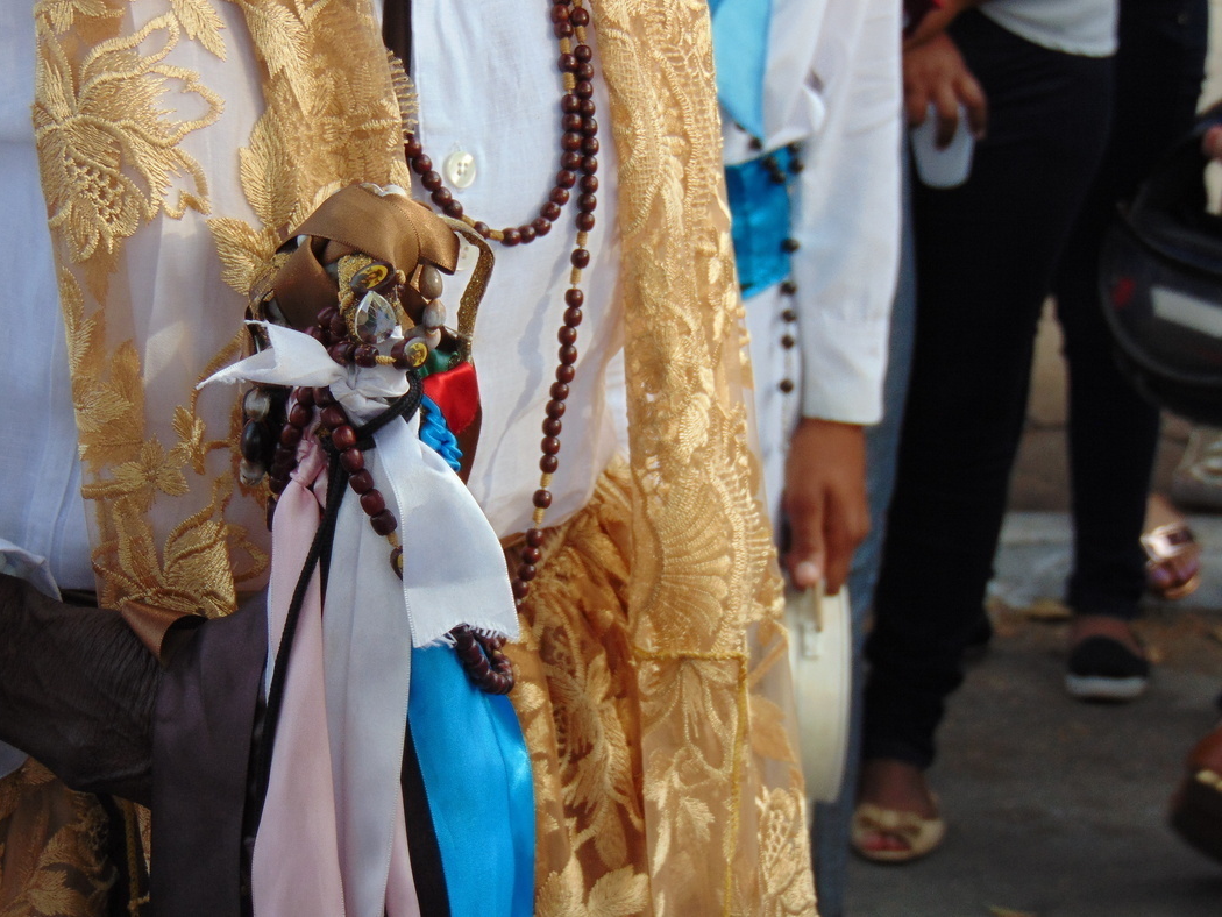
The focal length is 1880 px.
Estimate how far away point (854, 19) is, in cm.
160.6
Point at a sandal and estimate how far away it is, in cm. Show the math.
Location: (899, 829)
Edge pixels: (851, 829), (944, 836)
Span in pixels = sqrt((944 - 851)^2 + (836 - 829)^2) = 93 px
Real span ≈ 10.8 cm
Distance = focal length * real span / span in pixels = 1880 * 10.8 / 93 = 218.3 cm
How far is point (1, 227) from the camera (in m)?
1.191
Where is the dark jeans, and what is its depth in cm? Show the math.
Location: (975, 364)
Edge pixels: (892, 755), (1036, 45)
Span in pixels = sqrt((1036 - 892)^2 + (755 - 45)^2) = 724 px
Real span ≈ 78.7 cm
Distance = focal length * real span / span in pixels = 1880 * 78.7 / 724 = 204.4 cm
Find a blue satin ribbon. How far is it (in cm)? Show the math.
Location: (761, 220)
Edge pixels: (757, 293), (761, 157)
Span in pixels = sqrt((761 - 757)^2 + (293 - 157)^2) = 136 px
Real span ≈ 11.8 cm
Distance = focal length * real span / span in pixels = 1880 * 11.8 / 136 = 163.1 cm
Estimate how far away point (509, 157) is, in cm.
126.1
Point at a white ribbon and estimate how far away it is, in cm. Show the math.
Location: (410, 489)
Edge pixels: (256, 321), (504, 637)
Span in pixels = sqrt((504 - 256)^2 + (637 - 321)^2) = 402 px
Real span ≈ 23.2 cm
Distance = focal length * real span / span in pixels = 1880 * 23.2 / 402 = 108.5 cm
